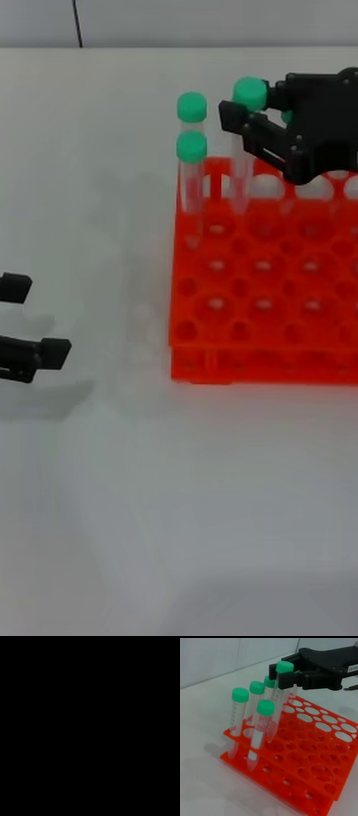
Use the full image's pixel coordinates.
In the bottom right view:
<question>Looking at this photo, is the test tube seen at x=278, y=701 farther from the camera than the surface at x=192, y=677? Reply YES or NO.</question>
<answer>NO</answer>
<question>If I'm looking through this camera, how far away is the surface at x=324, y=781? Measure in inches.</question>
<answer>10.7 in</answer>
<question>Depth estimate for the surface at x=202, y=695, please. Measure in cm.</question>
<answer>47.6 cm</answer>
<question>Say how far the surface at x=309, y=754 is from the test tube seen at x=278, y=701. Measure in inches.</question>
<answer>3.3 in</answer>
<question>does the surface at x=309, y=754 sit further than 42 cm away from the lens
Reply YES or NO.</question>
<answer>NO</answer>
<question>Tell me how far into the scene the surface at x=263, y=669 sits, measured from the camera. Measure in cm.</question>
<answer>68.1 cm</answer>
